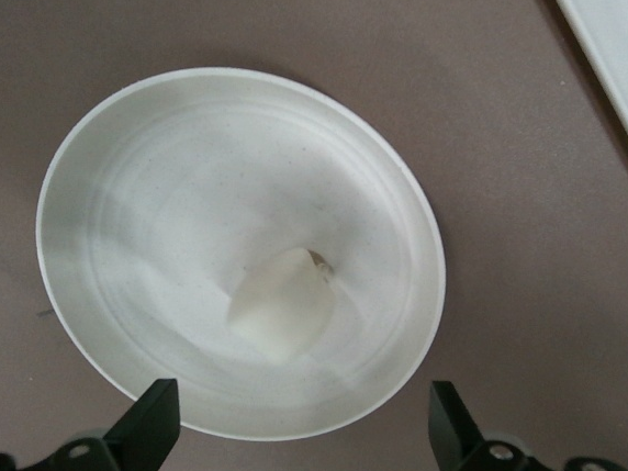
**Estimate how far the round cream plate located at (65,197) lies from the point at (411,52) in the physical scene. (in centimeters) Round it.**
About 17 centimeters.

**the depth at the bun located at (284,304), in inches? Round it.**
About 8 inches.

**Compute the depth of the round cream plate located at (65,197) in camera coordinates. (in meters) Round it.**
About 0.20 meters.

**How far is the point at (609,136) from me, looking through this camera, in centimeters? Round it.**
About 18 centimeters.

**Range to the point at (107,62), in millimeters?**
About 199 millimeters.

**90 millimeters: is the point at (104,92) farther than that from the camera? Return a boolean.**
True

